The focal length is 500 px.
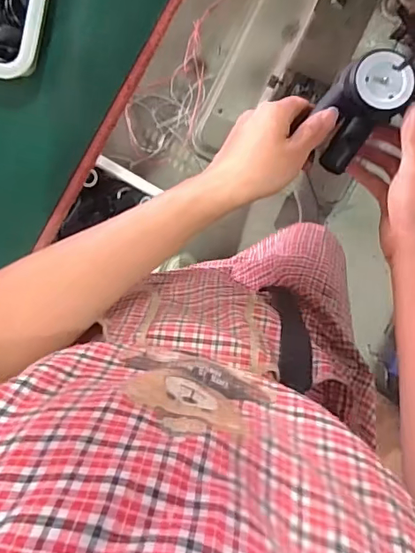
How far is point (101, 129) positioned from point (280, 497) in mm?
372

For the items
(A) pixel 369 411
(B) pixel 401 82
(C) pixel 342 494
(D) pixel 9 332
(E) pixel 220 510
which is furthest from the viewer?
(A) pixel 369 411

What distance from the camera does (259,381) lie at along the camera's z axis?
351 millimetres

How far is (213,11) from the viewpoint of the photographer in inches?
50.52

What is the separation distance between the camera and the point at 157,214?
0.355 m

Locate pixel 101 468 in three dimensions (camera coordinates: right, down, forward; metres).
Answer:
(-0.045, 0.080, 0.225)

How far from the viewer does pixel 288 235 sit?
785 mm

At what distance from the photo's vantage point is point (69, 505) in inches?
8.12

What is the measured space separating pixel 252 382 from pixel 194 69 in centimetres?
115.9

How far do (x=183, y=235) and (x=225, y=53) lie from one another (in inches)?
42.55

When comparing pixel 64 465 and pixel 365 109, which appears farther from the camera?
pixel 365 109

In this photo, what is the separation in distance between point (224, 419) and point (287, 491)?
50 mm

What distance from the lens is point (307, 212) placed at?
1180 mm

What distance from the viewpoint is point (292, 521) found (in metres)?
0.244

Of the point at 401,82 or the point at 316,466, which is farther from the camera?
the point at 401,82

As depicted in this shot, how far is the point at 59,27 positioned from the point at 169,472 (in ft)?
1.467

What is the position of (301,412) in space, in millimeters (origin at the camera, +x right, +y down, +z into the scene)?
(60, 84, 327)

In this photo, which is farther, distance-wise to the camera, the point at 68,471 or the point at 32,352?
the point at 32,352

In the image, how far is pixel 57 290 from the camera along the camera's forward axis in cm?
34.9

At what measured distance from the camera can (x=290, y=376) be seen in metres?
0.459

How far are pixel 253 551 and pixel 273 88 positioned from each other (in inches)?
43.06

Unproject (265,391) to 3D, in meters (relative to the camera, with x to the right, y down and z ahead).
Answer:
(0.039, 0.074, 0.342)

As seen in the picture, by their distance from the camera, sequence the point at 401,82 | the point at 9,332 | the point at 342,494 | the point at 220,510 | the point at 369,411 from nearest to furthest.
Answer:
1. the point at 220,510
2. the point at 342,494
3. the point at 9,332
4. the point at 401,82
5. the point at 369,411
